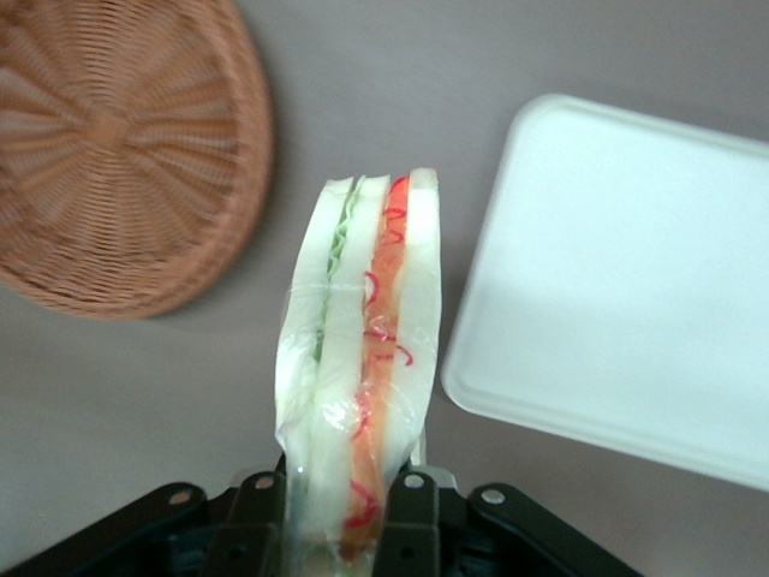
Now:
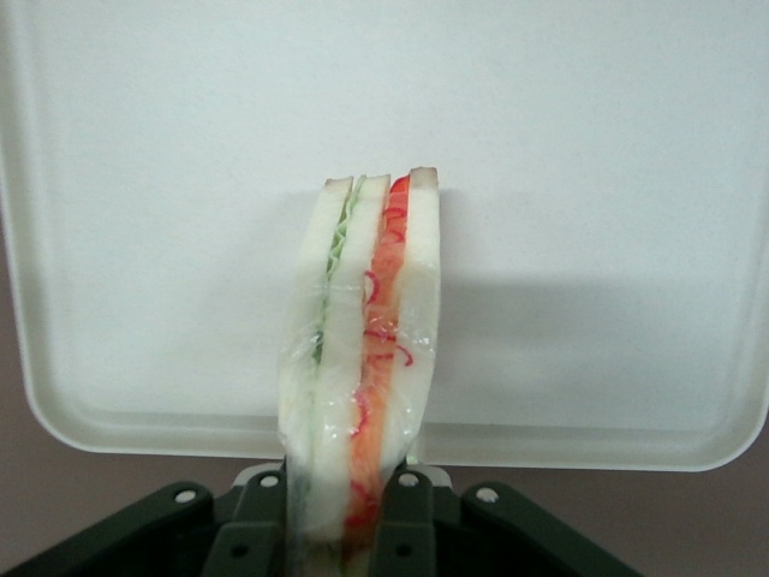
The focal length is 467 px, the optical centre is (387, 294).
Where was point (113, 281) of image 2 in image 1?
[508, 317]
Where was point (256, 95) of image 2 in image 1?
[633, 235]
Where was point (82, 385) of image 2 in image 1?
[465, 371]
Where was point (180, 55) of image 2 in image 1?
[598, 205]
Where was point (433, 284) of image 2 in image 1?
moved
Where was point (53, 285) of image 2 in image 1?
[473, 311]
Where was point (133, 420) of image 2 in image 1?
[487, 397]
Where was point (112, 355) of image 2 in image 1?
[490, 358]
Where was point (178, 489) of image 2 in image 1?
on the gripper
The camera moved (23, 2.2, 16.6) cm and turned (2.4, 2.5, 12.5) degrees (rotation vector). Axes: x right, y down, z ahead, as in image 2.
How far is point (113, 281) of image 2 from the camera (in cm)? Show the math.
Same point in image 1: (508, 317)
Lens distortion: small
Corrected for the turn = (508, 317) rotated by (-2.4, -2.5, -12.5) degrees = (491, 312)
Shift in x = 491 − 113 = 378 px
Pixels from centre = 491 − 387 = 104 px
Depth = (focal length × move right − pixels from centre × move ahead) / shift = (467 × 23 − 104 × 16.6) / 378 = (10741 − 1726.4) / 378 = 9014.6 / 378 = 23.8 cm
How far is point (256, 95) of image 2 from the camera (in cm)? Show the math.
Same point in image 1: (633, 235)
Lens distortion: small
Corrected for the turn = (633, 235) rotated by (-2.4, -2.5, -12.5) degrees = (590, 207)
Shift in x = 590 − 256 = 334 px
Pixels from centre = 590 − 387 = 203 px
Depth = (focal length × move right − pixels from centre × move ahead) / shift = (467 × 23 − 203 × 16.6) / 334 = (10741 − 3369.8) / 334 = 7371.2 / 334 = 22.1 cm
